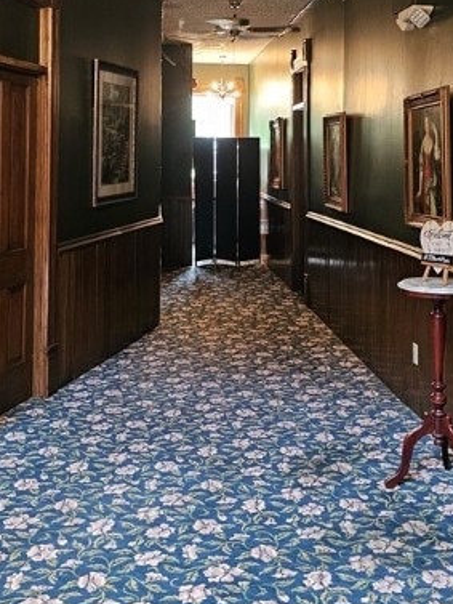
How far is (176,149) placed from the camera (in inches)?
431

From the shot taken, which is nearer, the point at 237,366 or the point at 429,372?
the point at 429,372

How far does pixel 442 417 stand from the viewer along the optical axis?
3780mm

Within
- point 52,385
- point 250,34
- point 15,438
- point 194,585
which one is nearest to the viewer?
point 194,585

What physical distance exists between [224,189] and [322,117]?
4.39 metres

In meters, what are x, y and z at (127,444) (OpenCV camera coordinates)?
(-0.55, 0.77, 4.32)

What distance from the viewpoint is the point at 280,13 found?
821 centimetres

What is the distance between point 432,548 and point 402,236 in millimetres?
2319

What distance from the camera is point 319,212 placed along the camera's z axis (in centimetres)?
775

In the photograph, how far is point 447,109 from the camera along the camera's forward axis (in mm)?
4015

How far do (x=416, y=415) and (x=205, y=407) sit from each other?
1309mm

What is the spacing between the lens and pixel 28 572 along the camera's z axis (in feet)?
9.83

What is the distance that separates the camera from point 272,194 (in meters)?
10.9

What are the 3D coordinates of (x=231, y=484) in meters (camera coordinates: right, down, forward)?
(0.02, 0.86, 3.80)

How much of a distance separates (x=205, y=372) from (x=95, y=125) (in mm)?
2038

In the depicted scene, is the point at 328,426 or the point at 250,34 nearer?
the point at 328,426

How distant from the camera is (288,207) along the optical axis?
9517 millimetres

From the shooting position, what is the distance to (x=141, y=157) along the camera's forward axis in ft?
21.8

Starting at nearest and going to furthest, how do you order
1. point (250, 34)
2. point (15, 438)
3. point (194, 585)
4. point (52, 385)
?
point (194, 585) → point (15, 438) → point (52, 385) → point (250, 34)

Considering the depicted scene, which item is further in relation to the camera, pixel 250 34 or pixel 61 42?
pixel 250 34

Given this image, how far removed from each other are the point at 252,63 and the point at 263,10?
186 inches

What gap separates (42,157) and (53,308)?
3.31ft

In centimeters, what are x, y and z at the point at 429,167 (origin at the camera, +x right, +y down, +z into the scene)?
(119, -79, 436)
